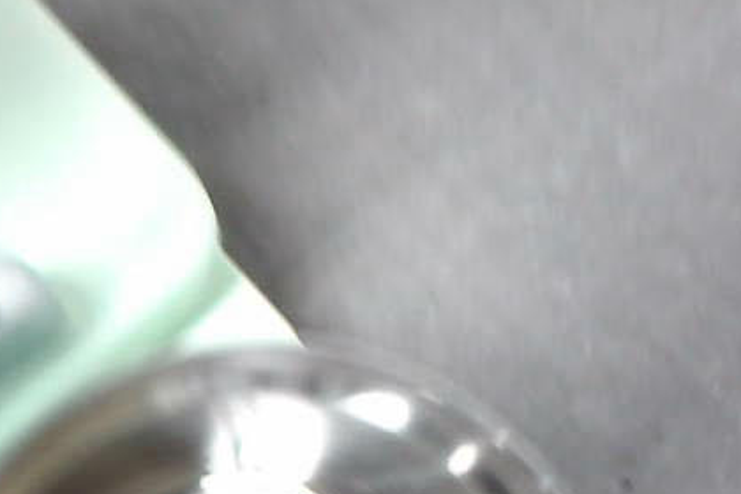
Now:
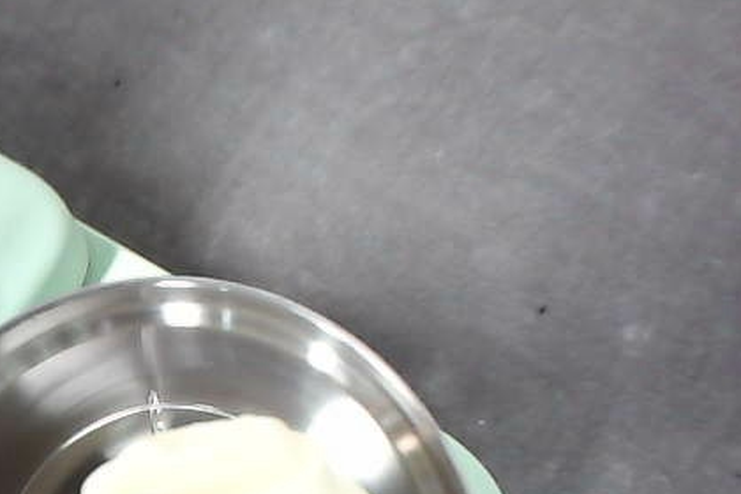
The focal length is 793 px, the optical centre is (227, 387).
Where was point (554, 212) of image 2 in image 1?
[662, 386]
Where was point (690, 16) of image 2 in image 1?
out of view
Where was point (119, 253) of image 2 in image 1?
[240, 284]
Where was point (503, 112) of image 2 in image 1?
[637, 267]
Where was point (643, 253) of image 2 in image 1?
[734, 457]
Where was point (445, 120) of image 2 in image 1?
[579, 256]
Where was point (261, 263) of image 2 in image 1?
[358, 339]
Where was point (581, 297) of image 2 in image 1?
[666, 482]
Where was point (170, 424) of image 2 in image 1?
out of view
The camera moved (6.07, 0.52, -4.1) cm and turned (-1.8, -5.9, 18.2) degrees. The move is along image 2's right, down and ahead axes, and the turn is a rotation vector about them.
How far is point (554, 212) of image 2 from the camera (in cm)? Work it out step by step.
In image 1: (662, 386)
Lens distortion: small
Corrected for the turn = (662, 386) rotated by (1.8, 5.9, -18.2) degrees = (747, 202)
Parallax in x = 747 - 554 = 193 px
Pixels from centre = 747 - 227 = 520 px
Depth = (focal length × move right - pixels from centre × move ahead) / parallax = (793 × 6.07 - 520 × (-4.1)) / 193 = (4813.51 - (-2132)) / 193 = 6945.51 / 193 = 36.0 cm
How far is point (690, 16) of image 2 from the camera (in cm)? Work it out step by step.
In image 1: out of view, so can't triangulate
Depth by eye ≈ 38.3 cm
